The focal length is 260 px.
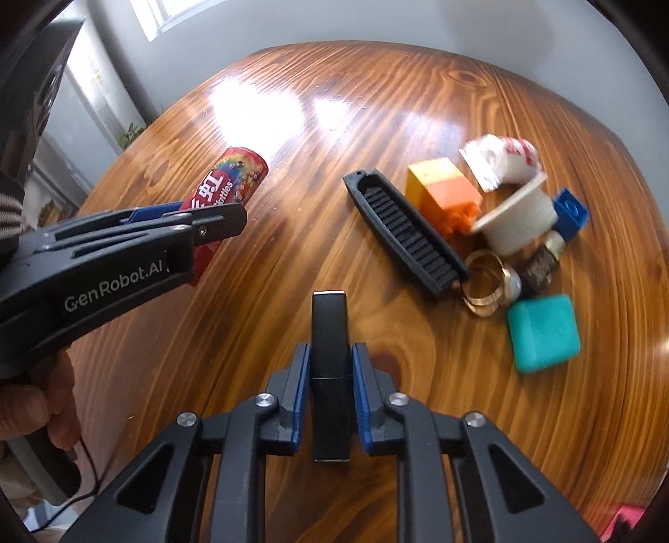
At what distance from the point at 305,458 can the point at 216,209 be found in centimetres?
13.7

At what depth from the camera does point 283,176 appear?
0.644 ft

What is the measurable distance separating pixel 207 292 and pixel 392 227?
0.415 ft

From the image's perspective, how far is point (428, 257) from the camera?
0.130 metres

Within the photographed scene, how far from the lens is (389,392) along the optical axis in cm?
8.3

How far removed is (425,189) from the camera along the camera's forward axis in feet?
0.437

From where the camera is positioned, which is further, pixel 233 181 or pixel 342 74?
pixel 342 74

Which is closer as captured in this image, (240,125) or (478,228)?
(478,228)

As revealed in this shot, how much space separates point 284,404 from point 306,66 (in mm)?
489

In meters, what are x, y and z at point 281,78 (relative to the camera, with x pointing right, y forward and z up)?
(-0.078, 0.309, 0.333)

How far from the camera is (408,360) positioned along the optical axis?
0.418 feet

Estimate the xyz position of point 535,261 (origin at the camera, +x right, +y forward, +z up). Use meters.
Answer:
(0.123, 0.117, 0.014)

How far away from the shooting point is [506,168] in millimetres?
140

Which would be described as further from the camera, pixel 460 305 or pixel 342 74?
pixel 342 74

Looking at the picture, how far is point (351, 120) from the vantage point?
221mm

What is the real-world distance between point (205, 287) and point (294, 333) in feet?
0.240

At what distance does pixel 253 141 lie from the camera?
0.229m

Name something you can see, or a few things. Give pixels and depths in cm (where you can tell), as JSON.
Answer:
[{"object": "white cup", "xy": [519, 217], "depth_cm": 10.0}, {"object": "crumpled white wrapper", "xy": [502, 159], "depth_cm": 13.8}, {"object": "blue brick", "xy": [571, 211]}, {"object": "orange-yellow block", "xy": [445, 190], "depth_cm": 13.0}, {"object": "slim black bar", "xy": [329, 355], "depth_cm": 11.2}, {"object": "black comb", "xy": [406, 234], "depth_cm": 14.0}]
